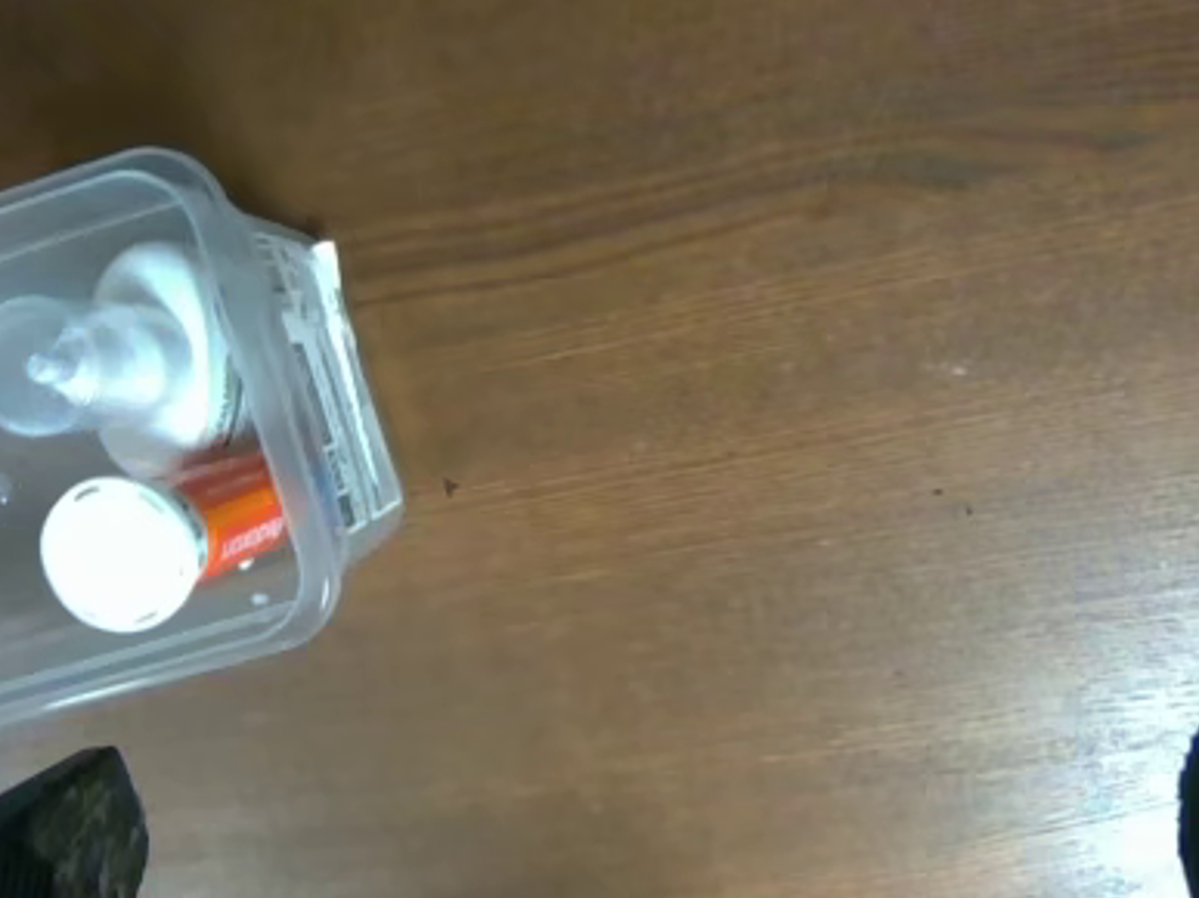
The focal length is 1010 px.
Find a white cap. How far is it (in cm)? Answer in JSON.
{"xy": [122, 546], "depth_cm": 21.6}
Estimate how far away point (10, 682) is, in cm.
28.9
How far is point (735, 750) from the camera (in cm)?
35.3
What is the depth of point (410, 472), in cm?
35.6
